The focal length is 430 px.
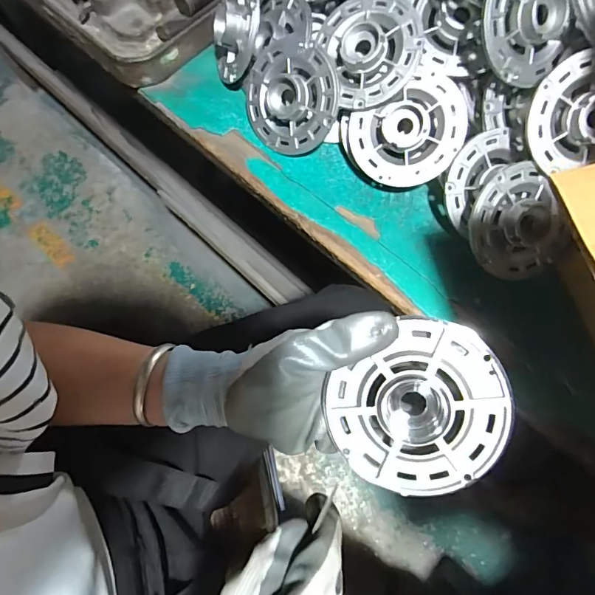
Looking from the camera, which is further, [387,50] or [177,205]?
[177,205]

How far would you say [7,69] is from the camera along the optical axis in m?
1.396

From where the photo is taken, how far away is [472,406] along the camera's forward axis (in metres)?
0.259

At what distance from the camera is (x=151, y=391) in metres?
0.297

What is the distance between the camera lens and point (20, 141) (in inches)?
52.77

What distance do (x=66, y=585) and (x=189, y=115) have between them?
1.501 feet

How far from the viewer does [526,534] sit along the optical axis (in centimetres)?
100.5

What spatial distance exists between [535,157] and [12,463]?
472 millimetres

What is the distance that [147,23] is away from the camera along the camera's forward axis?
1.608ft

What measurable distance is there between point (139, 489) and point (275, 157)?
36.1cm

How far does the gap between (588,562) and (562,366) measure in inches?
34.07

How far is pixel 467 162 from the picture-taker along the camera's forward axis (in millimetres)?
417

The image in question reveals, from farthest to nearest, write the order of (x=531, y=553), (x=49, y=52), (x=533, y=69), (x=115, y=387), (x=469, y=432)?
1. (x=49, y=52)
2. (x=531, y=553)
3. (x=533, y=69)
4. (x=115, y=387)
5. (x=469, y=432)

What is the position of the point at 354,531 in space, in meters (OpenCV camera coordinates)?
(0.131, 0.536, 0.995)

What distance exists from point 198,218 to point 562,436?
809mm

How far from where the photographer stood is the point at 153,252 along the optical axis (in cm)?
119.8

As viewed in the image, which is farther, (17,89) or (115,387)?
(17,89)

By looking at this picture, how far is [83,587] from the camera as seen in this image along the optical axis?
0.915 ft

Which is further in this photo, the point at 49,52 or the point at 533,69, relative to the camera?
the point at 49,52

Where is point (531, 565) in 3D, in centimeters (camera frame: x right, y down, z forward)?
(52.2, 59.6, 96.6)

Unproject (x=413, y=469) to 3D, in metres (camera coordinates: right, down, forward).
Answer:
(0.073, 0.108, 0.272)

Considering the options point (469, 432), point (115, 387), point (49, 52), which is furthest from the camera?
point (49, 52)

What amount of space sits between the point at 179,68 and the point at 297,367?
1.433 feet
